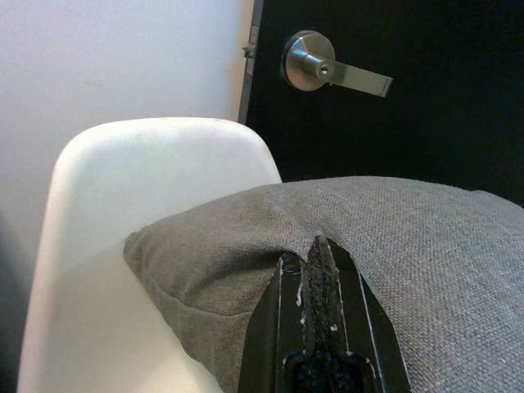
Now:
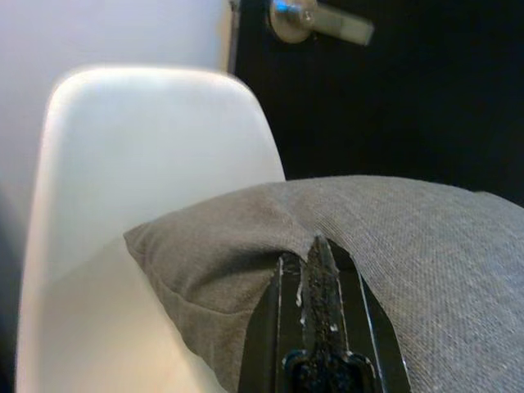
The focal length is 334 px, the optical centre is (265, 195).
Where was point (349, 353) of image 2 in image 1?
on the gripper
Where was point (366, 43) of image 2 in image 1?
[383, 95]
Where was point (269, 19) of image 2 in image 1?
[284, 68]
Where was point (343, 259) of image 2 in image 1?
on the gripper
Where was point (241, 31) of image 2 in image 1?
[253, 78]
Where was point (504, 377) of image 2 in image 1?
moved
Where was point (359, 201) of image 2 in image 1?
moved
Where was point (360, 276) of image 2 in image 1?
on the gripper
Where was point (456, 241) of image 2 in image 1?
moved
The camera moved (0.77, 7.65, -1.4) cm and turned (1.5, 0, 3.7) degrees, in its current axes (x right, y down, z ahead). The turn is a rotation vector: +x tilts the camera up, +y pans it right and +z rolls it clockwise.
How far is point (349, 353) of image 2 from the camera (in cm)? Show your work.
Same point in image 1: it moves with the camera, so can't triangulate
Estimated depth: about 7.0 cm
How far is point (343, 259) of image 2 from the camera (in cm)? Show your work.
Same point in image 1: it moves with the camera, so can't triangulate
Estimated depth: about 9.4 cm
